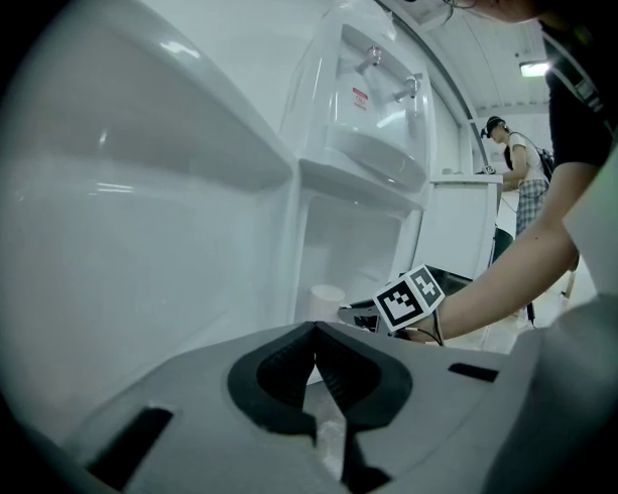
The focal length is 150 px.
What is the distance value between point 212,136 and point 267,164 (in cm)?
5.8

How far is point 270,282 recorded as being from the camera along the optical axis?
7.07 inches

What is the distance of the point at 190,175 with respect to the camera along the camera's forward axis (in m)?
0.07

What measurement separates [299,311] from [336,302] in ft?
0.29

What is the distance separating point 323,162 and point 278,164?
0.199 ft

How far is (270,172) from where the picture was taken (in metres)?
0.13

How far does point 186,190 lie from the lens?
7.5 cm

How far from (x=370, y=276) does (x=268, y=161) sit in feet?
1.10

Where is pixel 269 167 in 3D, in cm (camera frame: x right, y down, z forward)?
(-3.6, -7.3, 12.9)

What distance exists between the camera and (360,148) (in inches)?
6.57

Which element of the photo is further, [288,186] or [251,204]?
[288,186]

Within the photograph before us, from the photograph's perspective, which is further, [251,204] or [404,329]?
[404,329]

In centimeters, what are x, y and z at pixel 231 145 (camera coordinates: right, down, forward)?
(-5.2, -6.7, 8.4)

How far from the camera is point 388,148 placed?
0.550ft

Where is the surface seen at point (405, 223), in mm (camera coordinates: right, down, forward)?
(222, -55, 311)

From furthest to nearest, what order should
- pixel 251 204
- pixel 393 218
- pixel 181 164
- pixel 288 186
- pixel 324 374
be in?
pixel 393 218
pixel 288 186
pixel 251 204
pixel 324 374
pixel 181 164

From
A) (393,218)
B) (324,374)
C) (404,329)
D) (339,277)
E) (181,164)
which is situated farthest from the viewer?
(339,277)

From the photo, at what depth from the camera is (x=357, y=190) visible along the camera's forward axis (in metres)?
0.23

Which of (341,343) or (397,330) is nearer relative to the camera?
(341,343)

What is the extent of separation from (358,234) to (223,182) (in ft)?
1.01

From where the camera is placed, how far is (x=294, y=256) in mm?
212

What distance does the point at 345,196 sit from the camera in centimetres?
23.1

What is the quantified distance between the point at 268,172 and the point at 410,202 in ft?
0.84
